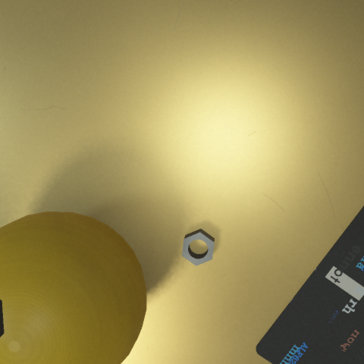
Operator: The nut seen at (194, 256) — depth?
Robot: 202 mm.
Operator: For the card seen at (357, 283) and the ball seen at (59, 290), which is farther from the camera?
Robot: The card.
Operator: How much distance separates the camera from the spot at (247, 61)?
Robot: 192 mm.
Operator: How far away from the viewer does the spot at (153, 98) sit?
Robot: 198 mm.
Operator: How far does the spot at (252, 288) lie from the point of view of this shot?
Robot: 206 mm.
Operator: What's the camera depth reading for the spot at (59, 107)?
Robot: 203 mm.
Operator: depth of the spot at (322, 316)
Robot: 204 mm.
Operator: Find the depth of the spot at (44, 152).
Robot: 206 mm.
